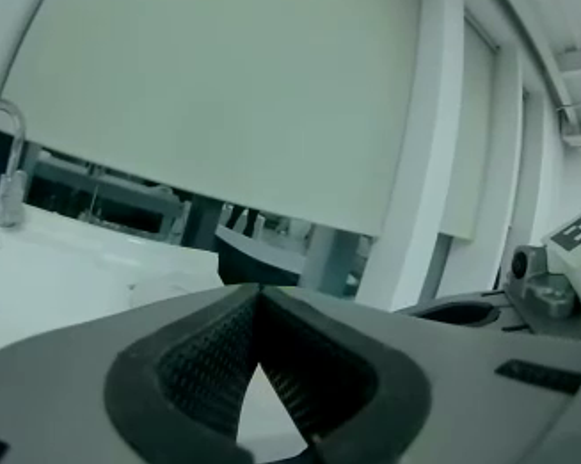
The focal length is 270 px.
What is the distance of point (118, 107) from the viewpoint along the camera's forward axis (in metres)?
0.623

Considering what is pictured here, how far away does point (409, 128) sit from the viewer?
1.200 meters

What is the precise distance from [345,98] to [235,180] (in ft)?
1.864

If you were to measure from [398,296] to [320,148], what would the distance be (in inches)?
29.16

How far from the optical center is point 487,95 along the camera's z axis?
1617mm

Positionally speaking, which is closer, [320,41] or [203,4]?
[203,4]

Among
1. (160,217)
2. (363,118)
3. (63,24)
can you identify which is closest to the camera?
(63,24)

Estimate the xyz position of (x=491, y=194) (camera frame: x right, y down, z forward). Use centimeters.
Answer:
(142.8, -18.6, 172.4)

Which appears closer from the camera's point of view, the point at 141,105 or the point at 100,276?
the point at 100,276

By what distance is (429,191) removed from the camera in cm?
116.2

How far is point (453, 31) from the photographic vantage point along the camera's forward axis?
1073mm

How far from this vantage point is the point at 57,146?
57.3cm

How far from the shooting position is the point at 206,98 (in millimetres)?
742

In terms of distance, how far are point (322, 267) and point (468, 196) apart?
1.072m

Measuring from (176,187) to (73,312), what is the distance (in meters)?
0.515

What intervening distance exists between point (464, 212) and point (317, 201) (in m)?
1.217

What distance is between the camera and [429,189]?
3.805 ft

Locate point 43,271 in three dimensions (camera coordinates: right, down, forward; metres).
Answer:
(-0.444, 0.103, 0.389)

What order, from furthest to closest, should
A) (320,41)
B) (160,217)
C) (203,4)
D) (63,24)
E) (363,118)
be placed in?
(160,217), (363,118), (320,41), (203,4), (63,24)

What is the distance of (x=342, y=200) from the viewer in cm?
111.0

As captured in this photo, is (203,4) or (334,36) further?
(334,36)

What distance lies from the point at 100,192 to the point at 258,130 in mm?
902

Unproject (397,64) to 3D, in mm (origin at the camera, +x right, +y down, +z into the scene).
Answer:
(543, -767, 1096)
